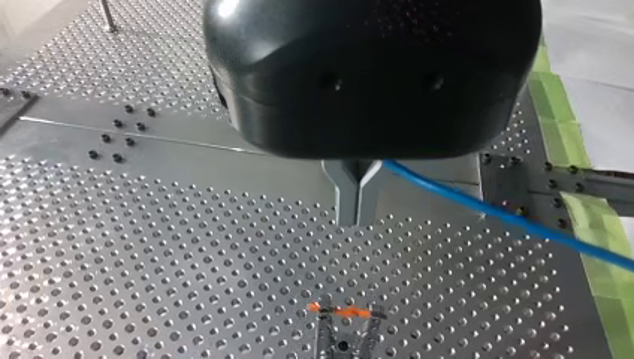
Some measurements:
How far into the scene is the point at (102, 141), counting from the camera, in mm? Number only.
550
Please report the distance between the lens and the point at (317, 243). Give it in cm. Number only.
46.0
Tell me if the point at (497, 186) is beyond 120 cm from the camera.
No
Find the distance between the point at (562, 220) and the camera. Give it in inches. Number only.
19.0
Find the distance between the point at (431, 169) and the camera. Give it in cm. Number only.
53.7
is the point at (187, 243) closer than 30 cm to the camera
No
